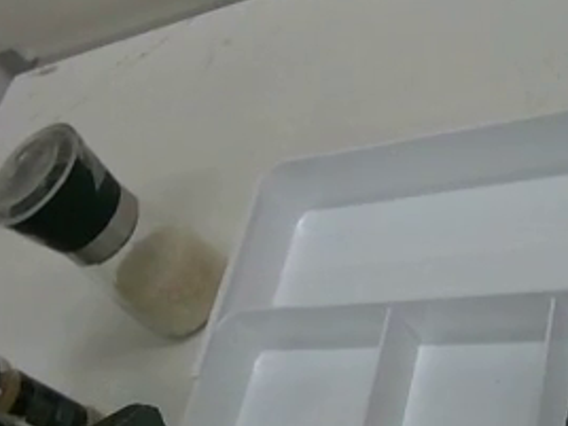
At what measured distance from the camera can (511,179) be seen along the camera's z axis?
0.427 meters

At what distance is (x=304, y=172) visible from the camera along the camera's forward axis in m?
0.483

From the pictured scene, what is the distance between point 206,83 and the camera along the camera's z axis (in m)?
0.669

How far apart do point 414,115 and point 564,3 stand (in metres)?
0.110

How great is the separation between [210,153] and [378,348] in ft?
0.800

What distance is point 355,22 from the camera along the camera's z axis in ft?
1.973

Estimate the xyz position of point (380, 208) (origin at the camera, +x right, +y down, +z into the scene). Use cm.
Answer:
(5.5, -0.2, 47.4)

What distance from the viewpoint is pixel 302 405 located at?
0.422m

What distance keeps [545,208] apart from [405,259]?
0.258 ft

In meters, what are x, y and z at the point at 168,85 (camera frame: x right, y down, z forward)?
(-0.090, -0.100, 0.700)

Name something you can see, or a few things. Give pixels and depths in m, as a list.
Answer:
- tray [516,219]: 0.413 m

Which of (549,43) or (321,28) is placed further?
(321,28)

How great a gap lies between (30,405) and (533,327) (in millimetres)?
277

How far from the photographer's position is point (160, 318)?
0.496 meters

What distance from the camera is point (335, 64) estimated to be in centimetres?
58.4

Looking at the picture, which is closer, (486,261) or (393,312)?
(393,312)

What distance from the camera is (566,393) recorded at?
338mm
